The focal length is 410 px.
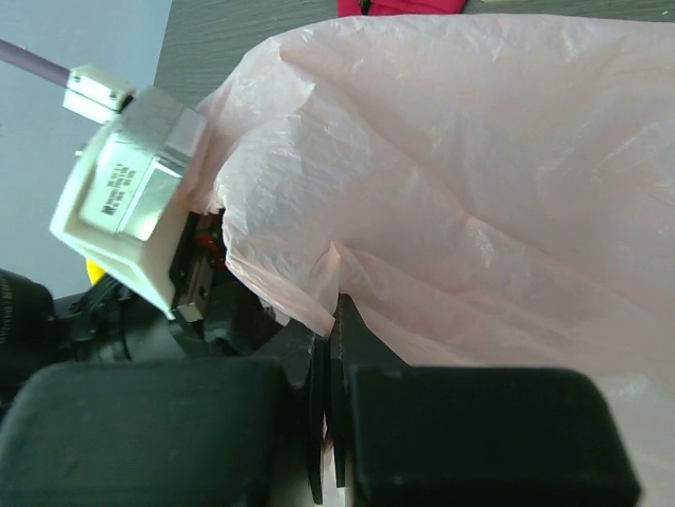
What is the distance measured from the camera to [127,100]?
0.137 metres

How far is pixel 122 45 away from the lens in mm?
684

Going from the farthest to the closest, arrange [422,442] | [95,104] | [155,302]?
[155,302] → [95,104] → [422,442]

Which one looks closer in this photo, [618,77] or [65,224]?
[65,224]

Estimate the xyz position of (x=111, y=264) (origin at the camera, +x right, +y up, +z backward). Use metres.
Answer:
(-0.083, -0.004, -0.150)

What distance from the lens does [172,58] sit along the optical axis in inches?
25.37

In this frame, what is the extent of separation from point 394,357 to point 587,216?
0.211 metres

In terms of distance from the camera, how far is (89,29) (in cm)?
64.5

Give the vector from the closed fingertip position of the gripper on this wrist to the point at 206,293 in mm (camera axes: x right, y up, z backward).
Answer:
(-51, 2, -18)

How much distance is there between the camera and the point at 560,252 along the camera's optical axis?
0.796 ft

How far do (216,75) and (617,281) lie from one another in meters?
0.530

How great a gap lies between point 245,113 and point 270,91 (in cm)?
1.5

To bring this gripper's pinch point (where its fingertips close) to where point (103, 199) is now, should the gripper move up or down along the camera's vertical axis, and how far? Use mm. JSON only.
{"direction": "up", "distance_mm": 36}

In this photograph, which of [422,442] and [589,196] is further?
[589,196]

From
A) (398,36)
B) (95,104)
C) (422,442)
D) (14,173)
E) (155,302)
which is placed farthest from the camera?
(14,173)

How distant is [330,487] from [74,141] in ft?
2.453

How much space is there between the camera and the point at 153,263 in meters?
0.153

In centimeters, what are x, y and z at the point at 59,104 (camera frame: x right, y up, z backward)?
(-43.9, 23.4, -64.2)

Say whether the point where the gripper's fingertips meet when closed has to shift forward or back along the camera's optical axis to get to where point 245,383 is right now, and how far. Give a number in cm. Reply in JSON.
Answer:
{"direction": "back", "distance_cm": 11.5}

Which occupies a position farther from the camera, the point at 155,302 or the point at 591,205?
the point at 591,205

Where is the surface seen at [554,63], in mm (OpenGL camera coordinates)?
(122, 107, -231)

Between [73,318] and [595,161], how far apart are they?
11.40 inches

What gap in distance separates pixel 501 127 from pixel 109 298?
22.7 centimetres

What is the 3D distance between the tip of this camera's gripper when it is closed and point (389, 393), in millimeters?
116

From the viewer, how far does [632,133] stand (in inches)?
9.14

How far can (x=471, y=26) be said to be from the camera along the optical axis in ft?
0.747

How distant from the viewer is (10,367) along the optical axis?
159mm
